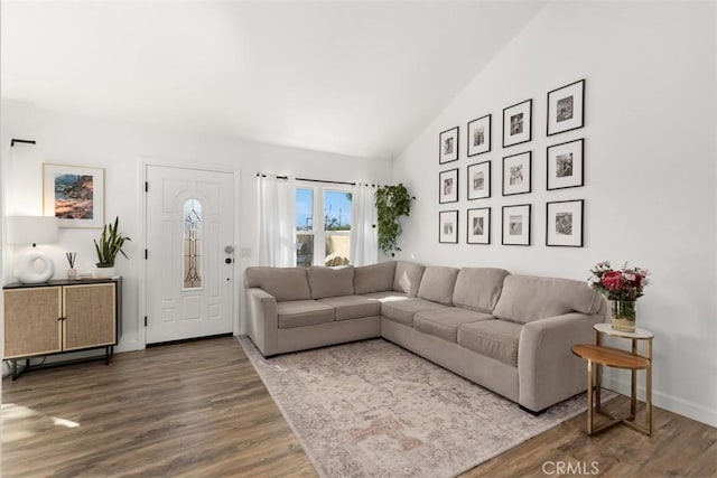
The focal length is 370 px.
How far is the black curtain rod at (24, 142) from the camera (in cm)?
348.4
